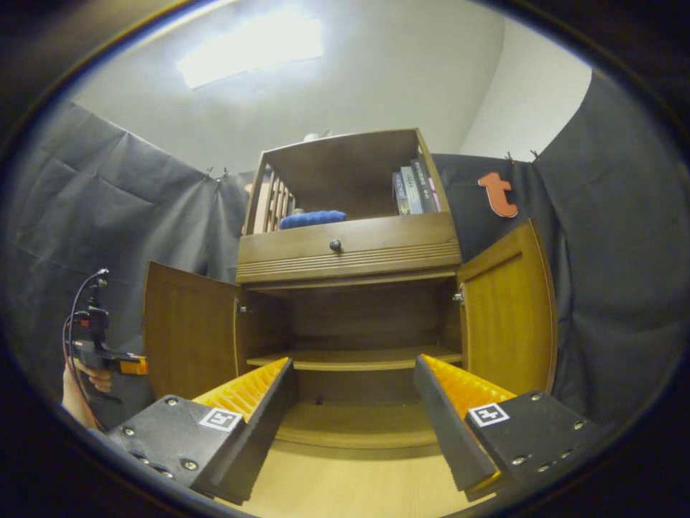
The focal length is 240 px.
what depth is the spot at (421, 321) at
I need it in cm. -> 73.6
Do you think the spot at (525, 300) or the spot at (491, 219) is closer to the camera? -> spot at (525, 300)
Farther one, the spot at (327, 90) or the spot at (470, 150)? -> spot at (470, 150)
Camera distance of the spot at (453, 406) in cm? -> 7.5
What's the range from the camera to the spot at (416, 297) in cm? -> 75.9
